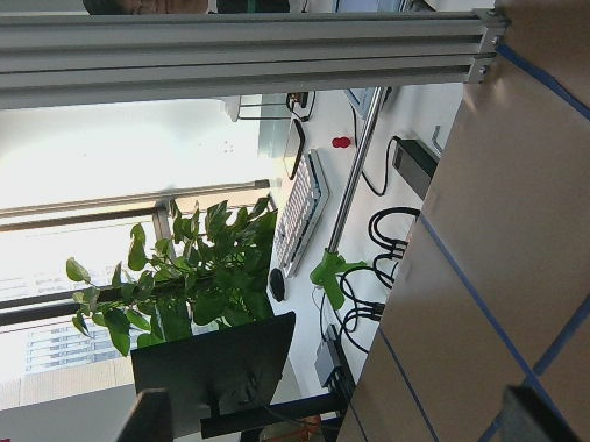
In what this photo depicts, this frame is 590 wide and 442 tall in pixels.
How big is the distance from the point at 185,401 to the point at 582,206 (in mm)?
930

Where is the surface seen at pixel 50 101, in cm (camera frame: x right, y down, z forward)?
(-18.6, -9.1, 40.8)

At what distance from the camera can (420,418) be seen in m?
0.77

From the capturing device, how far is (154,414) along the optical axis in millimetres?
132

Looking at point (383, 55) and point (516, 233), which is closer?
point (383, 55)

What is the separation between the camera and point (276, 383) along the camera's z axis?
4.037 ft

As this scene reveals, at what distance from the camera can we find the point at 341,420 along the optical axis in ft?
3.91

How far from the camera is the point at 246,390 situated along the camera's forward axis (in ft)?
3.94

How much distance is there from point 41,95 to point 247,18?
0.17 metres

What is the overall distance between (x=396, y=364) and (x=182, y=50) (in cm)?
58.1

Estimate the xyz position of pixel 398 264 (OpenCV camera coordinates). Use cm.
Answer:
(16.0, 6.7, 83.8)

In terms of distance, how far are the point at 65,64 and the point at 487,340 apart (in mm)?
493

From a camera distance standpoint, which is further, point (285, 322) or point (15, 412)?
point (15, 412)

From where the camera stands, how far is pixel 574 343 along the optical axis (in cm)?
47.8

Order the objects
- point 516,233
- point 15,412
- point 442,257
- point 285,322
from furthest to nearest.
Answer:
point 15,412 → point 285,322 → point 442,257 → point 516,233

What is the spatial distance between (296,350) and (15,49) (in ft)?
4.33

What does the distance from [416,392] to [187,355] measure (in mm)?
451

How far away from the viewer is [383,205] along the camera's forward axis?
3.069 ft

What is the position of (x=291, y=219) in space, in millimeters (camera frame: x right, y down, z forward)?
(-9, -5, 1372)

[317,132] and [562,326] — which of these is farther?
[317,132]

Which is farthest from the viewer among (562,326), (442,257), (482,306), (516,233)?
(442,257)

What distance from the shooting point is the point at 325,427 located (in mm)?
1219

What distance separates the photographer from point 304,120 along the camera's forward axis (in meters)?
1.26
